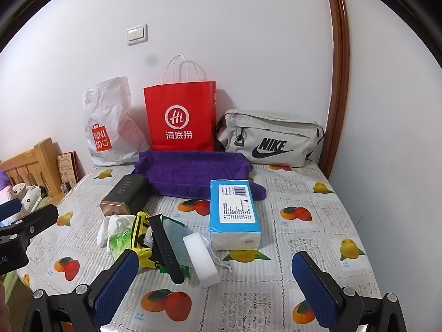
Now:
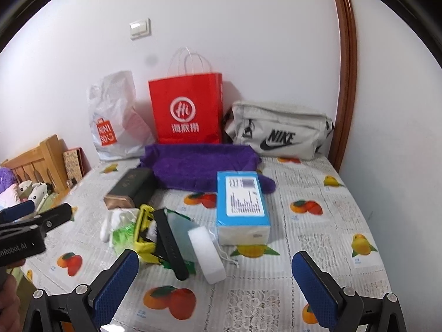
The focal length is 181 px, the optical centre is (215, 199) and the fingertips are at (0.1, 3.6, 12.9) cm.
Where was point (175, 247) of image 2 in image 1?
[170, 253]
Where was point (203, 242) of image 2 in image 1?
[197, 247]
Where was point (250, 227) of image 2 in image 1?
[241, 234]
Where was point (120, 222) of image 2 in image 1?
[117, 228]
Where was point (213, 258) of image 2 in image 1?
[207, 262]
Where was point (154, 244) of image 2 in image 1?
[150, 250]
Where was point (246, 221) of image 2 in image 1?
[238, 227]
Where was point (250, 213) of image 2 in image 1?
[242, 220]
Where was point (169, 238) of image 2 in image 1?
[165, 244]
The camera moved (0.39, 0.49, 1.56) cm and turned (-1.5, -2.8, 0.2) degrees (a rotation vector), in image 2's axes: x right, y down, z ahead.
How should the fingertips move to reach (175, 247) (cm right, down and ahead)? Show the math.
Match in image 1: (170, 253)
Lens distortion: small
Without the rotation = (170, 253) rotated by (1.5, 2.8, -0.2) degrees = (180, 247)
Parallax in x = 180 - 175 = 5 px, too small to triangulate
Estimated depth ≈ 26.9 cm
Right of the camera ≈ -6.3 cm
Down from the camera ≈ 7.5 cm
From the fingertips = (right, down, depth) - fingertips = (-6.3, 7.5, 26.9) - (0.1, 3.6, 12.9) = (-6.4, 3.9, 14.0) cm
Would the fingertips close on that exact spot? no
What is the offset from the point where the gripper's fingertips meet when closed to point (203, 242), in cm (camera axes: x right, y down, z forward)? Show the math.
Match in image 1: (197, 247)
Lens distortion: small
Without the rotation = (197, 247) rotated by (1.5, 2.8, -0.2) degrees = (206, 242)
Parallax in x = 206 - 203 = 3 px, too small to triangulate
Estimated depth ≈ 25.9 cm
Right of the camera = (x - centre x) × depth / focal length = (203 - 215) × 25.9 / 181 = -1.7 cm
Down from the camera = (y - centre y) × depth / focal length = (242 - 199) × 25.9 / 181 = 6.2 cm
From the fingertips = (right, down, depth) - fingertips = (-1.7, 6.2, 25.9) - (0.1, 3.6, 12.9) = (-1.8, 2.6, 13.0) cm
Would the fingertips close on that exact spot? no
